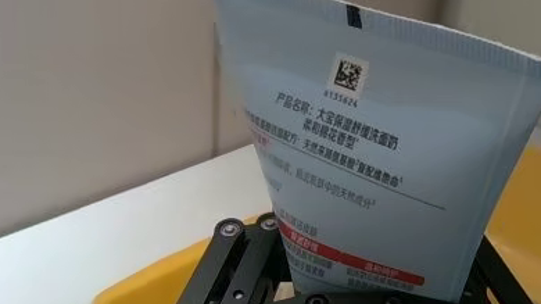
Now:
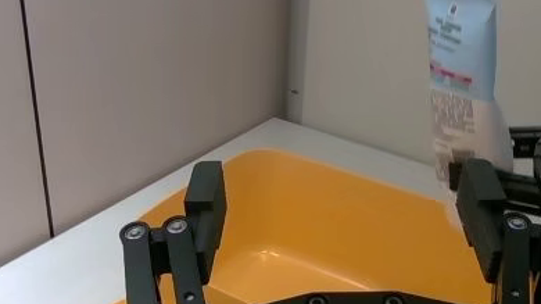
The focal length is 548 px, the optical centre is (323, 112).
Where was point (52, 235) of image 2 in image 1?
[213, 154]
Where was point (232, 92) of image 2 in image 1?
hidden
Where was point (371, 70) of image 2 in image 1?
[522, 43]
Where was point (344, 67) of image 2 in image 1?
[495, 38]
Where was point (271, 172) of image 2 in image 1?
hidden
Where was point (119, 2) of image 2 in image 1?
out of view
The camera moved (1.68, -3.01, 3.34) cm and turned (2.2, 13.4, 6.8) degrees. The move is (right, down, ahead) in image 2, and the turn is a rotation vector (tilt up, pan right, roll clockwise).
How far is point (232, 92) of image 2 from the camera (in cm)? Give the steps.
Same point in image 1: hidden, so can't triangulate
Depth by eye ≈ 82.6 cm
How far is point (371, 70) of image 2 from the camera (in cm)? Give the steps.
Same point in image 1: (522, 43)
Lens distortion: small
With the camera's turn undone = (522, 43) rotated by (-2.2, -13.4, -6.8) degrees = (378, 53)
Parallax in y = 53 − 70 = -17 px
Pixels from centre = 53 − 112 = -59 px
Depth = (focal length × move down − pixels from centre × move ahead) ÷ parallax = (548 × (-3.01) − (-59) × 3.34) ÷ (-17) = (-1649.48 − (-197.06)) ÷ (-17) = -1452.42 ÷ (-17) = 85.4 cm
